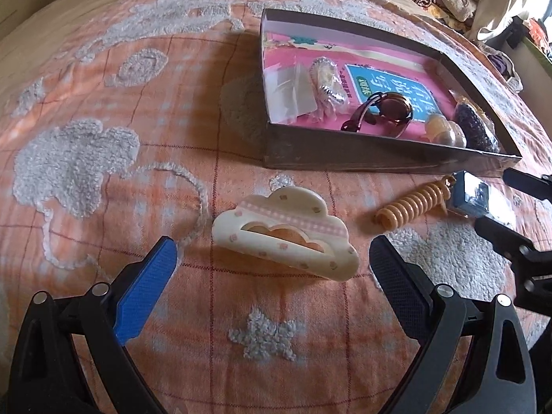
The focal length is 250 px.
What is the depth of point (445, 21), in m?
1.122
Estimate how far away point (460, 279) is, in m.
0.137
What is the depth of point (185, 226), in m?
0.137
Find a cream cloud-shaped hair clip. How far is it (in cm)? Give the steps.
Position in the image: (288, 227)
Opposite edges: (280, 263), (302, 188)
Apparent size = sqrt((302 - 280)^2 + (263 - 188)^2) = 78 px
Physical size ≈ 3.9 cm
Distance = focal length * physical size / apparent size = 250 * 3.9 / 78 = 12.5 cm
